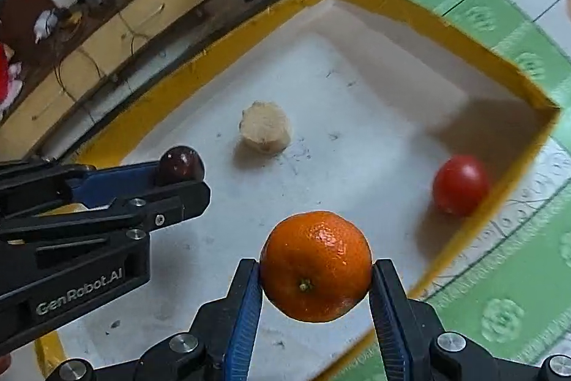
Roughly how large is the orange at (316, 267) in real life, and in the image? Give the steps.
True span ≈ 3.6 cm
Opposite edges: (316, 211), (316, 323)
Span in pixels = 323 − 211 = 112 px
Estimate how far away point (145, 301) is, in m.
0.206
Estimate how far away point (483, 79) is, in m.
0.194
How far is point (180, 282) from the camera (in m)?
0.207
